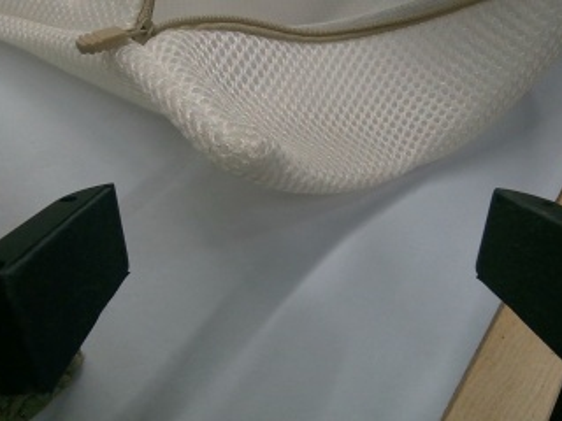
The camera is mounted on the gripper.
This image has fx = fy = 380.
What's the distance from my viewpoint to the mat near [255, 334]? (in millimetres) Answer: 135mm or so.
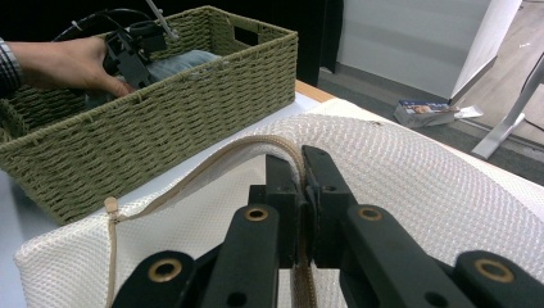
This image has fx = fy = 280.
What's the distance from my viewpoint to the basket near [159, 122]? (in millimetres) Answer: 333mm or so.
